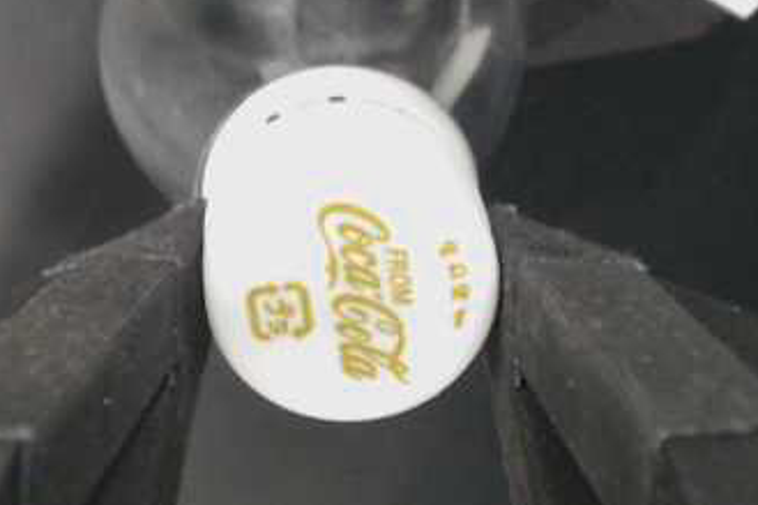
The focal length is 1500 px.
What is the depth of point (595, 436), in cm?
11.4
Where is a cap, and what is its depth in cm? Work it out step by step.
Location: (344, 275)
Opposite edges: (351, 68), (351, 420)
Size in the image = 420 - 68 = 352 px
Actual size ~ 3.6 cm
Distance = focal length * actual size / size in the image = 1500 * 3.6 / 352 = 15.3 cm
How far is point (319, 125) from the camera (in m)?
0.142
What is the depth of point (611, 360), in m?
0.105
